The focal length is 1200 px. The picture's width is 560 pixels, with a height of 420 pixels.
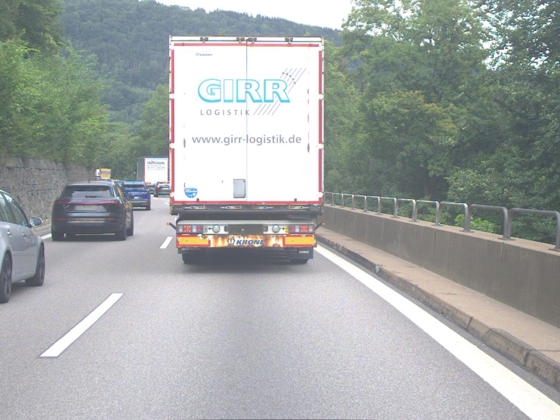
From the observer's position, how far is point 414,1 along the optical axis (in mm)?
58720

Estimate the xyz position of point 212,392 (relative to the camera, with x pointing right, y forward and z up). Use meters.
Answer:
(-0.49, 8.77, -1.33)

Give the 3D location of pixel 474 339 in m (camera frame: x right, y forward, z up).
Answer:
(1.91, 11.84, -1.27)

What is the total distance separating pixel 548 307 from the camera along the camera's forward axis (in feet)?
40.5

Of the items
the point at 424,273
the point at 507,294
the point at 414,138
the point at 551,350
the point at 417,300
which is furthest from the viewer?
the point at 414,138

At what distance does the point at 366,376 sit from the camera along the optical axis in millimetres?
9550

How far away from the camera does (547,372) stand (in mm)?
9388

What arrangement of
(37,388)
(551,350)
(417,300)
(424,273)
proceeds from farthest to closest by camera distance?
(424,273)
(417,300)
(551,350)
(37,388)

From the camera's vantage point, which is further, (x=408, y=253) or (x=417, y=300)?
(x=408, y=253)

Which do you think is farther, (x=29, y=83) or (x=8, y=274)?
(x=29, y=83)

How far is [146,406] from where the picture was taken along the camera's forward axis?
27.3 ft

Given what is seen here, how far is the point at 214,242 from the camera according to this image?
19429 millimetres

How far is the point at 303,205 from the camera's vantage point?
1918cm

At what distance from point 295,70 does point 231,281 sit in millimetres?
3477

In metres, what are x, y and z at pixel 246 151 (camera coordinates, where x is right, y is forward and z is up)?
(-0.53, 19.17, 0.94)

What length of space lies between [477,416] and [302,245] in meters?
11.5

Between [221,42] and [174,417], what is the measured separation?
11929 millimetres

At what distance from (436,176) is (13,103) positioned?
26.8 m

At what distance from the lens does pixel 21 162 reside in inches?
1463

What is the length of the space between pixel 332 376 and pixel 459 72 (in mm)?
47167

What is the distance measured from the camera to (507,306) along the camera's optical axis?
13865mm

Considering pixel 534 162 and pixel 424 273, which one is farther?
pixel 534 162

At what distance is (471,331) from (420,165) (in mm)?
47528
